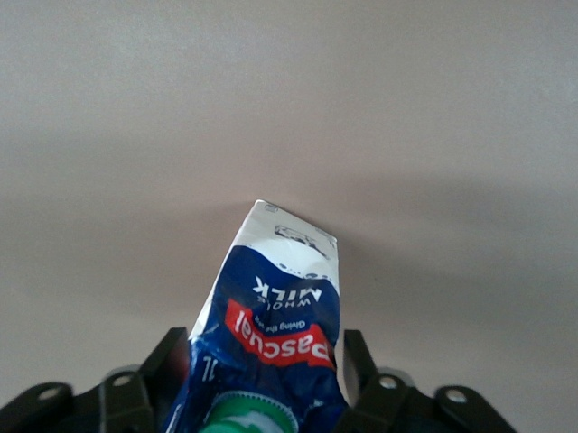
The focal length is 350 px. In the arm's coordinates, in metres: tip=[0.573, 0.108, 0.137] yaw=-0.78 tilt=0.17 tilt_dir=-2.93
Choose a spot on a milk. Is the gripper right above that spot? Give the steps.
Milk: pixel (275, 302)
Where the gripper would land: (291, 246)
Error right in the picture ~ 0.004 m
Error up in the picture ~ 0.021 m (measured parallel to the ground, though from here the point appears below the landing spot)
Picture right, in the arm's axes = (cos(yaw), sin(yaw)) = (cos(-0.78), sin(-0.78)) = (0.711, -0.703)
Picture up, in the arm's axes = (-sin(yaw), cos(yaw)) = (0.703, 0.711)
Move = error right * picture right + error up * picture up = 0.004 * (0.711, -0.703) + 0.021 * (0.703, 0.711) = (0.018, 0.012) m
Goal = tip + move = (0.573, 0.108) + (0.018, 0.012) = (0.591, 0.120) m
Length of the move = sqrt(0.018**2 + 0.012**2) = 0.022 m
Lined up (within 0.02 m)? 0.022 >= 0.02, so no
